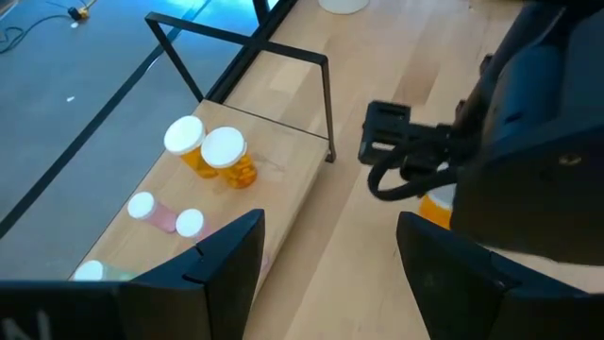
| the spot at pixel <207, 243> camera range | 77 mm |
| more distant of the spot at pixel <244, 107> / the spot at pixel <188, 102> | The spot at pixel <188, 102> |
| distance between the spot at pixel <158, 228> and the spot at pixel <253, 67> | 310 mm |
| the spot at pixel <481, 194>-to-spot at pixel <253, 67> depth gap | 404 mm |
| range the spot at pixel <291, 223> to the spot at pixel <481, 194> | 251 mm |
